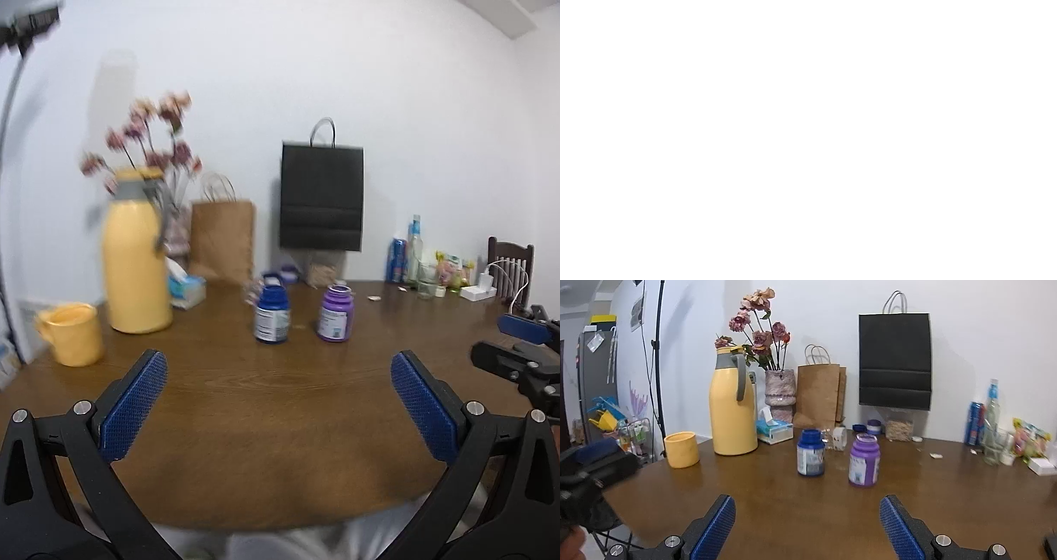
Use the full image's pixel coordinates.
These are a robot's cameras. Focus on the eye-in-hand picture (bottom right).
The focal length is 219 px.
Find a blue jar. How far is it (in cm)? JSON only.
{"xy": [811, 453], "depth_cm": 46.4}
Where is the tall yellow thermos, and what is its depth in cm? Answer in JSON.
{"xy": [734, 405], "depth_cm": 56.3}
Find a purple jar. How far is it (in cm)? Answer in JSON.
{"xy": [864, 460], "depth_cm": 41.6}
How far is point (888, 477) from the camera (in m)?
0.47
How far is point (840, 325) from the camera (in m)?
0.79
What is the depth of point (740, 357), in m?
0.52
